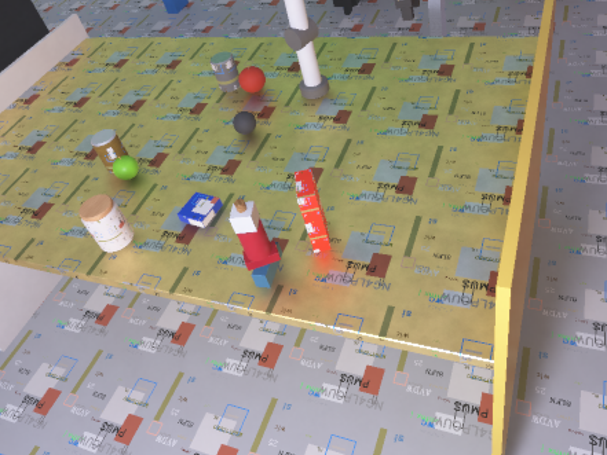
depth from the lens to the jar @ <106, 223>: 1.32 m
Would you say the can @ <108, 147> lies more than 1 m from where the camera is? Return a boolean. true
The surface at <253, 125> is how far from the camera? 1.57 m
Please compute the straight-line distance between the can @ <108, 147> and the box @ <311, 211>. 0.71 m
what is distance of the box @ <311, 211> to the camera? 1.15 m
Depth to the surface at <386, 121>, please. 1.50 m
